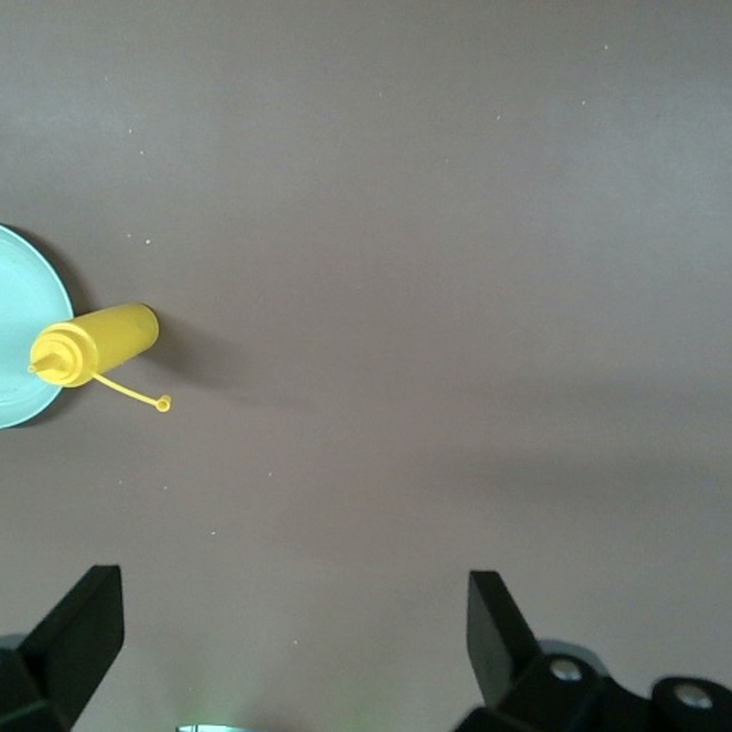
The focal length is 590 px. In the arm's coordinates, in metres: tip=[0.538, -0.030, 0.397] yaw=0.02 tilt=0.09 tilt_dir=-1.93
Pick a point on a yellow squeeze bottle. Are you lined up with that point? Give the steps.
Yellow squeeze bottle: pixel (72, 351)
Spot straight below the gripper: (337, 346)
Offset right in the image ≈ -0.182 m
Offset up in the image ≈ 0.024 m
Image right, in the arm's axes = (cos(yaw), sin(yaw)) = (cos(0.02), sin(0.02)) = (1.000, 0.020)
Image up, in the arm's axes = (-sin(yaw), cos(yaw)) = (-0.020, 1.000)
Move = offset right · image right + offset up · image up = -0.182 · (1.000, 0.020) + 0.024 · (-0.020, 1.000) = (-0.182, 0.020) m
Goal = tip + move = (0.538, -0.030) + (-0.182, 0.020) = (0.356, -0.010) m
Distance to move = √((-0.182)² + 0.020²) = 0.183 m
Lined up (within 0.02 m)? 0.183 ≥ 0.02, so no
